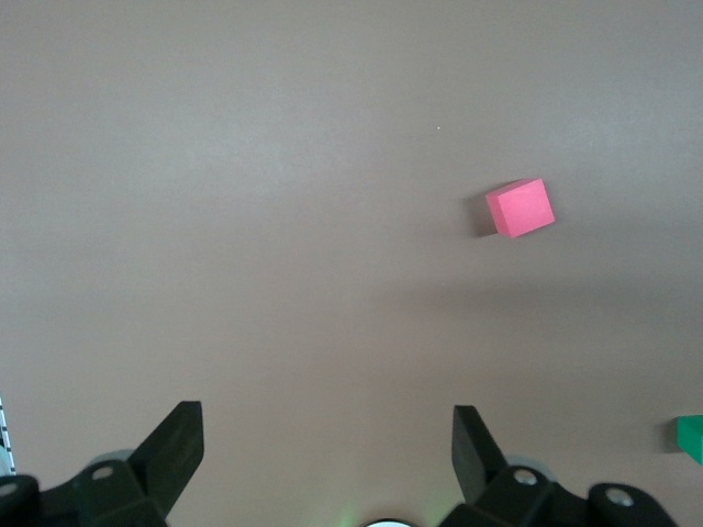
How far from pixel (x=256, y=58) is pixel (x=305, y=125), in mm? 111 mm
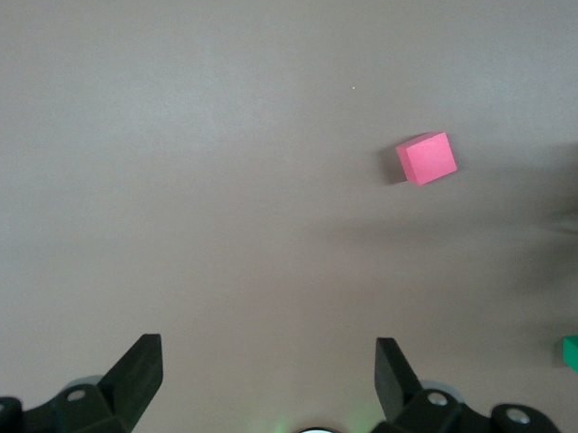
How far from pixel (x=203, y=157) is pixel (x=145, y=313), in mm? 309 mm
